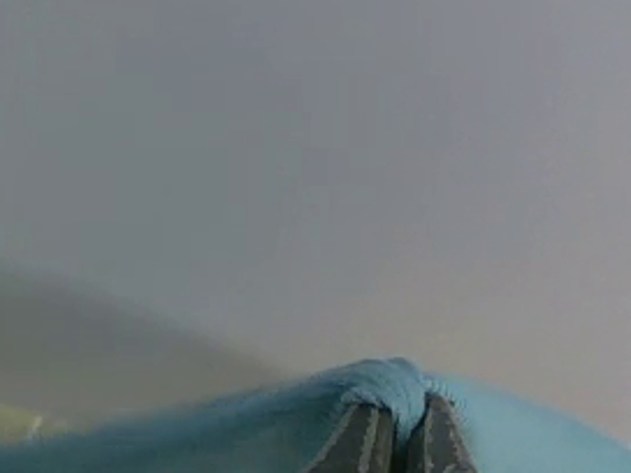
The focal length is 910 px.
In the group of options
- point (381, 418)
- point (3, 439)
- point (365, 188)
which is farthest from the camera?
point (3, 439)

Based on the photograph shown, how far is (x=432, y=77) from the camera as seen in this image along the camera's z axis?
39.9 cm

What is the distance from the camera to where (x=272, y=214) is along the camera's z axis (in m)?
0.486

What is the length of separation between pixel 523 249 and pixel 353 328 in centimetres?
13.5

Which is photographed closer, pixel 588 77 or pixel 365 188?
pixel 588 77

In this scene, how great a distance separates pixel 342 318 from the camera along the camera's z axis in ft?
1.951

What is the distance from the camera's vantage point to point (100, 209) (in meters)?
0.474

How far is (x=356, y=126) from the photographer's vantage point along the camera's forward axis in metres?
0.426

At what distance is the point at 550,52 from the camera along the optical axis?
0.388 metres

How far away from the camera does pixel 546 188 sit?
0.477m

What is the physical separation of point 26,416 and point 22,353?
98 millimetres

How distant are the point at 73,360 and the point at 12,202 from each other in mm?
186

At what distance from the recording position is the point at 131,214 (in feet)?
1.573

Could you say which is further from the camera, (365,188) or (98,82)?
(365,188)

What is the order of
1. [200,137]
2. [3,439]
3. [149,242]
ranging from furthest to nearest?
[3,439] > [149,242] > [200,137]

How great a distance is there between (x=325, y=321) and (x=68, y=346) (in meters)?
0.165

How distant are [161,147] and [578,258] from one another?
0.861ft

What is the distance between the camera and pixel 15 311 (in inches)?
22.03

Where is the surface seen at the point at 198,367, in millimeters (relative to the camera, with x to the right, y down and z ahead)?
(-80, 92, 648)

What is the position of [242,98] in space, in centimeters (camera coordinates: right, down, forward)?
(-3.0, -5.9, 40.5)

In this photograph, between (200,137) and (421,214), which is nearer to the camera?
(200,137)

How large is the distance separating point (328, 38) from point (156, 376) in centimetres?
35.1

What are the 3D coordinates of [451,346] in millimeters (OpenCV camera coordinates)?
(98, 80, 648)
